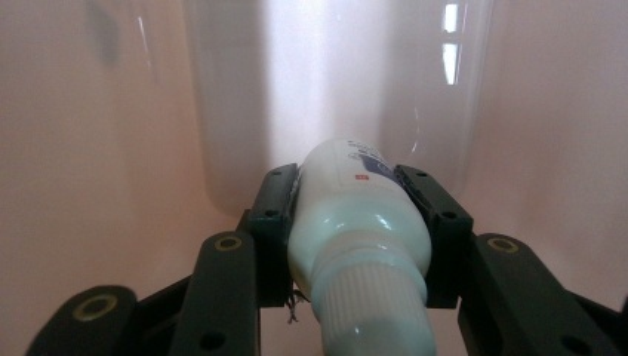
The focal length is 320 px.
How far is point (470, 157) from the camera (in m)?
0.174
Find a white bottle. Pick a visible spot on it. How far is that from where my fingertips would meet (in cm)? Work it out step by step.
Where the fingertips would meet: pixel (338, 196), depth ≈ 11.2 cm
White bottle: pixel (359, 245), depth ≈ 6.6 cm
Forward = object depth − fingertip depth = 6.6 − 11.2 = -4.6 cm
Right of the fingertips ≈ 0.0 cm
Down from the fingertips ≈ 0.7 cm
Straight-line distance = √(forward² + right² + down²) = √((-4.6)² + 0.0² + 0.7²) = 4.7 cm
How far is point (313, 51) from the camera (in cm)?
15.3
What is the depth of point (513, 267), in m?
0.064
